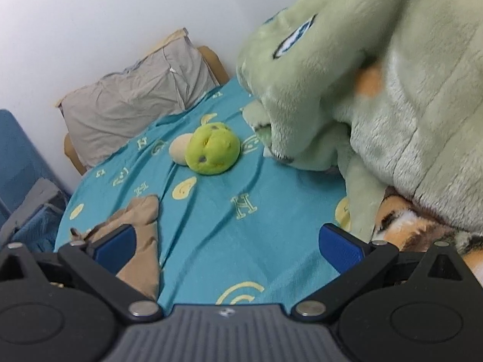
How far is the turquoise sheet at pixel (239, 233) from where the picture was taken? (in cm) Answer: 44.6 centimeters
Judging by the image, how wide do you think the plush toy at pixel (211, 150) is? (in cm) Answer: 11.0 centimeters
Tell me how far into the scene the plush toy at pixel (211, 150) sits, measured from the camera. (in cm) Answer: 61.0 centimeters
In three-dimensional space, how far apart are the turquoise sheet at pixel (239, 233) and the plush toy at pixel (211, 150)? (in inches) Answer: 8.7 inches
